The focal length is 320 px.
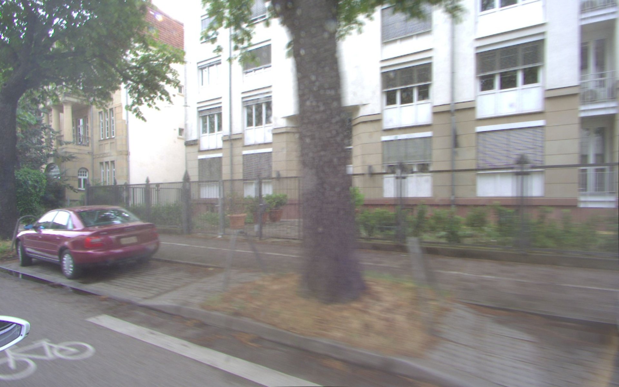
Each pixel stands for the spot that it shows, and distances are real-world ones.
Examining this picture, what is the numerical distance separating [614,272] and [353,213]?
535cm

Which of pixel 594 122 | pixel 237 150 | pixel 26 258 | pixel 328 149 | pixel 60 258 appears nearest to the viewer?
pixel 328 149

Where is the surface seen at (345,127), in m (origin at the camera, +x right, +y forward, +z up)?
(0.46, 4.12, 0.90)

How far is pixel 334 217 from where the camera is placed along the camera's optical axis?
3.93 metres

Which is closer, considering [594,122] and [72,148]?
[594,122]

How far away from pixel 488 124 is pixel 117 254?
12664 mm

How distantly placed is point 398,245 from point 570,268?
3.32 metres

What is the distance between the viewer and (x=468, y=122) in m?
12.4

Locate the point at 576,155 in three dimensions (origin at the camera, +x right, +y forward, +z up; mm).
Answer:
(9039, 10719, 1412)

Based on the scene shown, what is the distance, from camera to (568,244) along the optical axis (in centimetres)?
650

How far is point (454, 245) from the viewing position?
7379 mm

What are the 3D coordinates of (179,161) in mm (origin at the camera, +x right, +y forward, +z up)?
(-11933, 28876, 3296)

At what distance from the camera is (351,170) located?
4.18 meters

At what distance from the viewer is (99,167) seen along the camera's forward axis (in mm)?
26534

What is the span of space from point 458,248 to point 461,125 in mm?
6945

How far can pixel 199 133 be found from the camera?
66.7 ft

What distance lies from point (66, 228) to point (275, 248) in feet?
15.5

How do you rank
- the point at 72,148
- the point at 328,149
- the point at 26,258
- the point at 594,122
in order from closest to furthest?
the point at 328,149, the point at 26,258, the point at 594,122, the point at 72,148

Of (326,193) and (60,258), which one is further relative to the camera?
(60,258)

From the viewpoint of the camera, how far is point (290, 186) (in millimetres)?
16774

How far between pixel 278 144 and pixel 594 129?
515 inches

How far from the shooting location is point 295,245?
9155 millimetres

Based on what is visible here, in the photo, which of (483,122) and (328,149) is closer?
(328,149)
